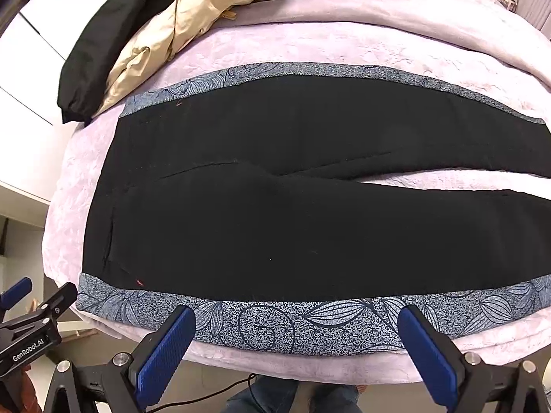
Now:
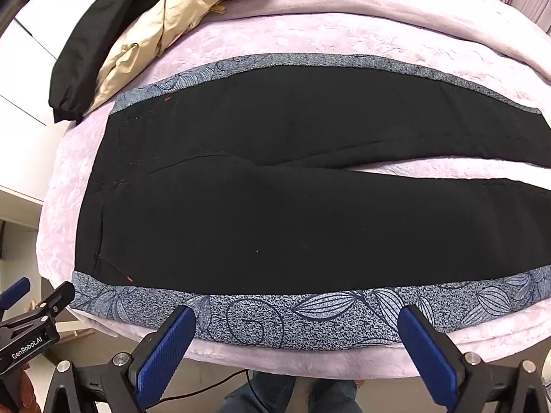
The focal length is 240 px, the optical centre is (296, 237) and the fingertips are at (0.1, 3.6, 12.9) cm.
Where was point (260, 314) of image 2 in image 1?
[272, 320]
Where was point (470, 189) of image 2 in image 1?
[475, 200]
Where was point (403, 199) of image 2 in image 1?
[411, 210]
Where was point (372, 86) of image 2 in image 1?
[381, 97]
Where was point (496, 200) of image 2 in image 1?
[499, 209]
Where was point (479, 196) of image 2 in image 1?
[483, 207]
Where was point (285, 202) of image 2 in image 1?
[297, 212]
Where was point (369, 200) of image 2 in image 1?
[378, 211]
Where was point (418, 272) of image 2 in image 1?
[423, 280]
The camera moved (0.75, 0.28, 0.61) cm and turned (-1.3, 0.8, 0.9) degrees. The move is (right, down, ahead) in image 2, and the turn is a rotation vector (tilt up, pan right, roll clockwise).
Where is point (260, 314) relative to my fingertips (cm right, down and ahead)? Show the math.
Same point in image 1: (272, 320)
Lens distortion: small
Corrected for the turn = (272, 320) rotated by (1.3, -0.8, -0.9) degrees = (270, 314)
Shift in x = 270 - 260 = 10 px
Pixels from centre = 270 - 296 = -26 px
Depth = (focal length * move right - pixels from centre * move ahead) / shift = (240 * 0.75 - (-26) * 0.61) / 10 = (180 - (-15.86)) / 10 = 195.86 / 10 = 19.6 cm
Right of the camera: about -3.1 cm
Down from the camera: about 6.5 cm
Offset = (right, down, depth) - fingertips = (-3.1, 6.5, 19.6) - (0.1, 3.6, 12.9) = (-3.2, 2.9, 6.7) cm
Between the fingers? no
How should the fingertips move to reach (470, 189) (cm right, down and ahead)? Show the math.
Same point in image 1: (475, 200)
Lens distortion: too large to triangulate
Depth: about 17.5 cm
Right of the camera: about 16.2 cm
Down from the camera: about -4.5 cm
Offset = (right, down, depth) - fingertips = (16.2, -4.5, 17.5) - (0.1, 3.6, 12.9) = (16.1, -8.1, 4.6) cm
Between the fingers? no
